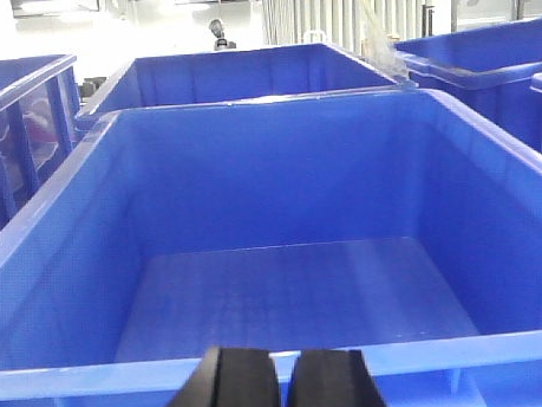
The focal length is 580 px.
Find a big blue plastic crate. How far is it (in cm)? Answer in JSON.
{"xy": [311, 68], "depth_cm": 94.8}
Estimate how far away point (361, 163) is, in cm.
59.8
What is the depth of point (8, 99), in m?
0.664
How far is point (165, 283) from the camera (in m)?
0.582
